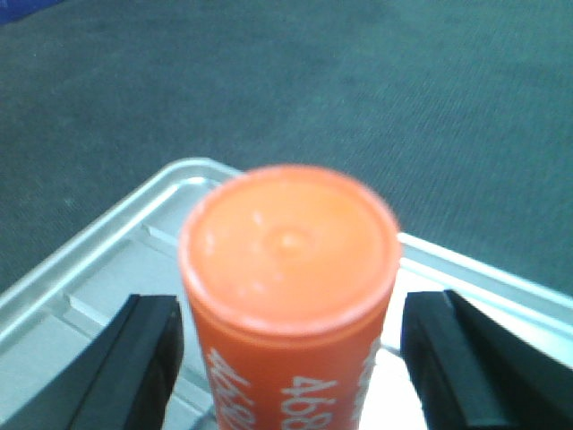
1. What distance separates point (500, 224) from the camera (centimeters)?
21.0 centimeters.
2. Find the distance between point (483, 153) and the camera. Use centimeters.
25.0 centimeters.
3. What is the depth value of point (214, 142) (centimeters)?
25.5 centimeters.
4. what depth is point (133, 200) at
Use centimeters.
21.0 centimeters.
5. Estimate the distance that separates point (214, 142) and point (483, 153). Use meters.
0.152 meters.
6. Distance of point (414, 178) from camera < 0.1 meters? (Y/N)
N.
